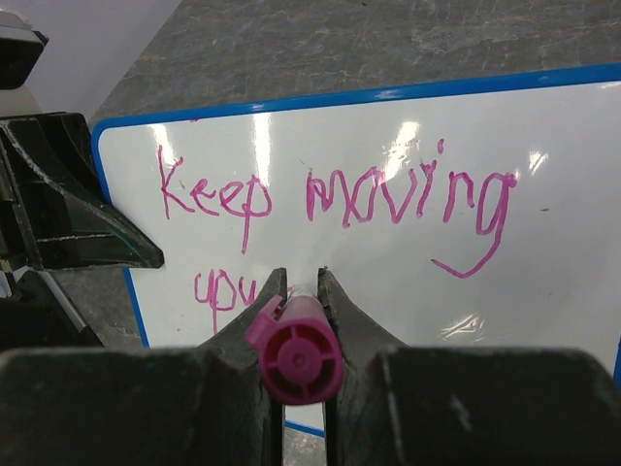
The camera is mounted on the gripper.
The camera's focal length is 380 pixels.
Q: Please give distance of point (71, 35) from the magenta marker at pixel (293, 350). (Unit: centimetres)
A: 71.5 centimetres
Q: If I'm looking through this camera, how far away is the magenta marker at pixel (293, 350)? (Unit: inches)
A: 2.8 inches
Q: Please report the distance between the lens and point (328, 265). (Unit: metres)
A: 0.207 metres
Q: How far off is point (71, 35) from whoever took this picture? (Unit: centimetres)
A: 58.7 centimetres
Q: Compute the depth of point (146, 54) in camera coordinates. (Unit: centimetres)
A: 59.3 centimetres
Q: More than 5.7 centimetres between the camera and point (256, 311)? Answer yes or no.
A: yes
